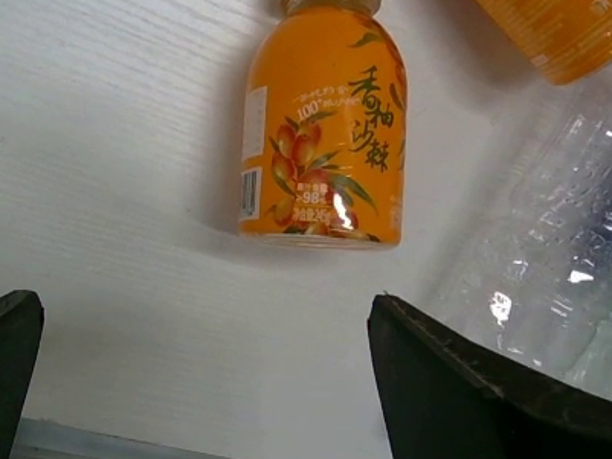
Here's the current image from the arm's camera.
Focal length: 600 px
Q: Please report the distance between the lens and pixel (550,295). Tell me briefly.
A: 13.2 inches.
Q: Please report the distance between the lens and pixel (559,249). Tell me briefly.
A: 13.0 inches.
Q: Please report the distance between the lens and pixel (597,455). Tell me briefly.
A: 2.4 inches.
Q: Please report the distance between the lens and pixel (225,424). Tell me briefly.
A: 11.4 inches.
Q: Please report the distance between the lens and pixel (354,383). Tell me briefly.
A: 12.2 inches.
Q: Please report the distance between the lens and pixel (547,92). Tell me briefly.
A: 12.5 inches.
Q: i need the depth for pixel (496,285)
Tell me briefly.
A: The depth is 12.8 inches.
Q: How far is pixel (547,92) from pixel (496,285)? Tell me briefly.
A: ~4.0 inches
